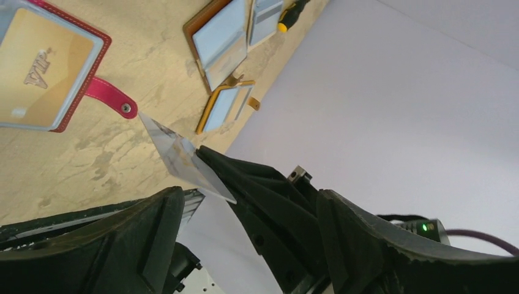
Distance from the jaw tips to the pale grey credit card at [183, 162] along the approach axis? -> 3.2cm
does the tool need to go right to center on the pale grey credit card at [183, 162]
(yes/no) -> no
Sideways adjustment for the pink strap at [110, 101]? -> left 14.7cm
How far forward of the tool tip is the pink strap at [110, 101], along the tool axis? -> 13.2cm
